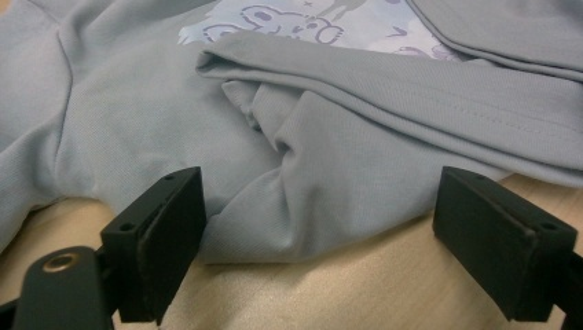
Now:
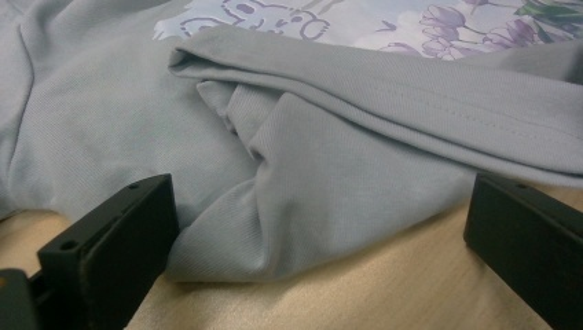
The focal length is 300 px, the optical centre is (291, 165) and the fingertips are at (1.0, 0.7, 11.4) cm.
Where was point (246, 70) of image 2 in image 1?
[269, 70]
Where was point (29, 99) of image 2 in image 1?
[70, 98]
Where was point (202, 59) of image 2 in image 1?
[228, 61]
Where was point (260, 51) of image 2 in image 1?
[281, 53]
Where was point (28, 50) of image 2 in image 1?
[66, 54]
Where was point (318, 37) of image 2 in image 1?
[333, 42]
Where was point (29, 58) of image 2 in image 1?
[68, 61]
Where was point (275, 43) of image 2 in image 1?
[295, 46]
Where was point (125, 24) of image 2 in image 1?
[152, 30]
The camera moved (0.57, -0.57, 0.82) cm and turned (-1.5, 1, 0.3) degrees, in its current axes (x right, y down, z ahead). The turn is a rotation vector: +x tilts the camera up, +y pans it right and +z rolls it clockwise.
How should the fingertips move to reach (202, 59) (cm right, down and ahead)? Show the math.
In image 1: (228, 61)
Lens distortion: small
Without the rotation = (228, 61) rotated by (1.5, -1, -0.3) degrees = (221, 52)
Shift in x = 221 - 202 = 19 px
Pixels from centre = 221 - 291 = -70 px
Depth = (focal length · move right - pixels from centre · move ahead) / shift = (300 · 0.57 - (-70) · 0.82) / 19 = (171 - (-57.4)) / 19 = 228.4 / 19 = 12.0 cm
Right of the camera = (x - centre x) · depth / focal length = (202 - 291) · 12.0 / 300 = -3.6 cm
Down from the camera = (y - centre y) · depth / focal length = (59 - 165) · 12.0 / 300 = -4.2 cm
From the fingertips = (right, down, depth) - fingertips = (-3.6, -4.2, 12.0) - (1.0, 0.7, 11.4) = (-4.6, -4.9, 0.6) cm
Is that point where the fingertips would close? no
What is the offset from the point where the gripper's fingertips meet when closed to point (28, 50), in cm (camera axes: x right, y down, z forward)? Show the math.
In image 1: (66, 54)
Lens distortion: small
Without the rotation = (66, 54) rotated by (1.5, -1, -0.3) degrees = (55, 45)
Shift in x = 55 - 28 = 27 px
Pixels from centre = 55 - 291 = -236 px
Depth = (focal length · move right - pixels from centre · move ahead) / shift = (300 · 0.57 - (-236) · 0.82) / 27 = (171 - (-193.52)) / 27 = 364.52 / 27 = 13.5 cm
Right of the camera ≈ -12.0 cm
Down from the camera ≈ -5.2 cm
From the fingertips = (right, down, depth) - fingertips = (-12.0, -5.2, 13.5) - (1.0, 0.7, 11.4) = (-13.0, -5.9, 2.1) cm
Is that point where the fingertips would close? no
